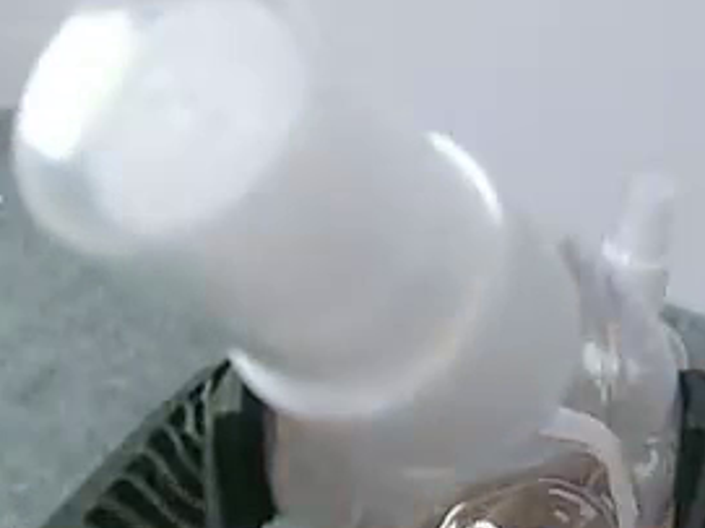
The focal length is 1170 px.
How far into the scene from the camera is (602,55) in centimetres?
51.4

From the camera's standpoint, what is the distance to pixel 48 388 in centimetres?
48.2

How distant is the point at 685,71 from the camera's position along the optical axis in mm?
492

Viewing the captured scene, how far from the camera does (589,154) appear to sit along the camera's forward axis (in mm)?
543

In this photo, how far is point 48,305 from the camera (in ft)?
1.738

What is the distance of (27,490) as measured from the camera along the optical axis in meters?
0.437

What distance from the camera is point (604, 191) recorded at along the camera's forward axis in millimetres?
546

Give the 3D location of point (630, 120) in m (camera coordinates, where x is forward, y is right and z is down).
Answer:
(0.520, 0.126, -0.065)

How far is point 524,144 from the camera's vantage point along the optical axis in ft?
1.852

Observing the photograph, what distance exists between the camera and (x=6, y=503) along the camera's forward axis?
433 millimetres
